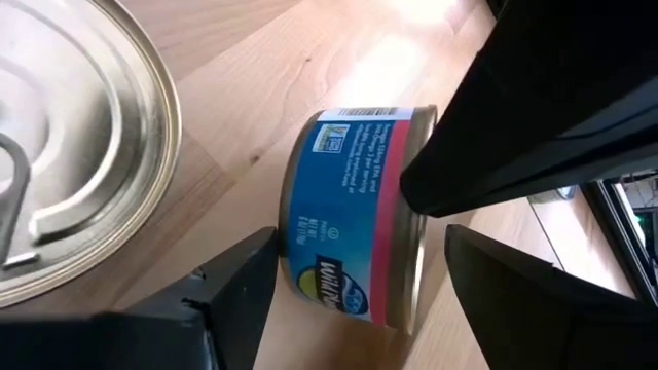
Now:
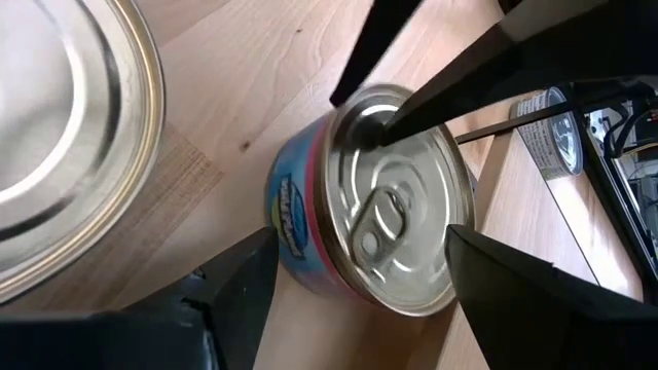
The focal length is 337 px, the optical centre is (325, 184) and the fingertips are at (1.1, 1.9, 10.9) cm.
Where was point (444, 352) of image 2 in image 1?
[412, 354]
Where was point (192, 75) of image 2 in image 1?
[208, 103]
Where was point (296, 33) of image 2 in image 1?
[306, 62]
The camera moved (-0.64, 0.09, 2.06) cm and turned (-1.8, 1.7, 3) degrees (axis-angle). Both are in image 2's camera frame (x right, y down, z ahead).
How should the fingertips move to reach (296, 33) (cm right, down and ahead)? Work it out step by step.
Match in image 1: (306, 62)
Lens distortion: small
Corrected for the turn = (306, 62) rotated by (1.8, -1.7, -3) degrees = (289, 51)
Shift in y = 51 - 33 = 18 px
Pixels from centre = 51 - 184 = -133 px
Depth = (focal length * move down - pixels from centre * move ahead) / shift = (337 * 0.09 - (-133) * 2.06) / 18 = (30.33 - (-273.98)) / 18 = 304.31 / 18 = 16.9 cm
Right of the camera = (x - centre x) * depth / focal length = (296 - 325) * 16.9 / 337 = -1.5 cm
Down from the camera = (y - centre y) * depth / focal length = (33 - 184) * 16.9 / 337 = -7.6 cm
From the fingertips = (right, down, depth) - fingertips = (-1.5, -7.6, 16.9) - (1.1, 1.9, 10.9) = (-2.6, -9.5, 6.0) cm
If I closed now, would that point be between the fingertips? no
